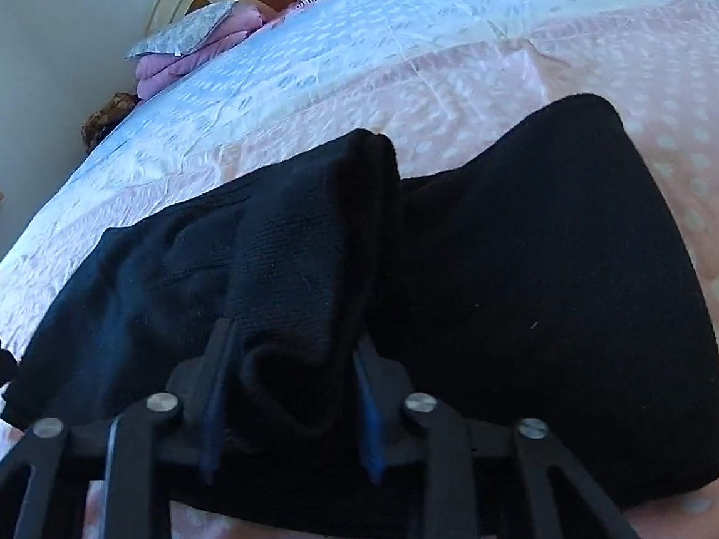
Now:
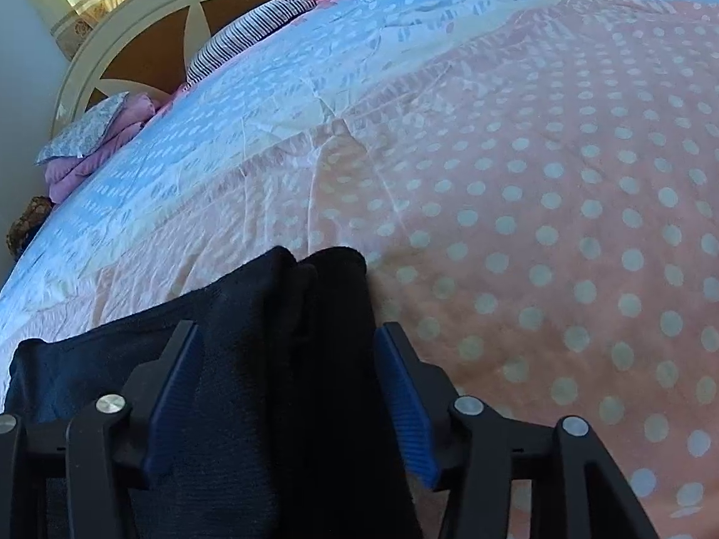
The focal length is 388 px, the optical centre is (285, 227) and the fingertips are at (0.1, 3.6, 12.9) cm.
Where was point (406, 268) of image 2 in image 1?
[661, 164]
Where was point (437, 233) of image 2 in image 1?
[680, 141]
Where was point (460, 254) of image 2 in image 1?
[704, 163]
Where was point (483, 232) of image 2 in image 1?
[717, 151]
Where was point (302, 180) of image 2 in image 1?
[502, 77]
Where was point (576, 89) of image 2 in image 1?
out of view
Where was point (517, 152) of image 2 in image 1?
out of view
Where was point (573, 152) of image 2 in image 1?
out of view
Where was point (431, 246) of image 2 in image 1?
[679, 151]
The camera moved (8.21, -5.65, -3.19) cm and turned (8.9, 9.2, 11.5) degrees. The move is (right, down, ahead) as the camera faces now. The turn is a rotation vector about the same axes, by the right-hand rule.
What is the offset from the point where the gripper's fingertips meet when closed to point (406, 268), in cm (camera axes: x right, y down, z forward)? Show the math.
Match in image 1: (661, 164)
Lens distortion: too large to triangulate
Depth by eye ≈ 16.3 cm
Right of the camera ≈ 5.3 cm
Down from the camera ≈ 1.8 cm
Offset = (right, down, depth) - fingertips = (5.3, 1.8, 16.3) - (0.1, 3.6, 12.9) = (5.2, -1.8, 3.4) cm
Would closing now pinch that exact spot? no
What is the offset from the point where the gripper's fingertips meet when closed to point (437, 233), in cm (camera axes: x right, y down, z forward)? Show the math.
Match in image 1: (680, 141)
Lens distortion: too large to triangulate
Depth by eye ≈ 16.7 cm
Right of the camera ≈ 6.9 cm
Down from the camera ≈ 0.3 cm
Offset = (right, down, depth) - fingertips = (6.9, 0.3, 16.7) - (0.1, 3.6, 12.9) = (6.8, -3.3, 3.8) cm
Would closing now pinch that exact spot? no
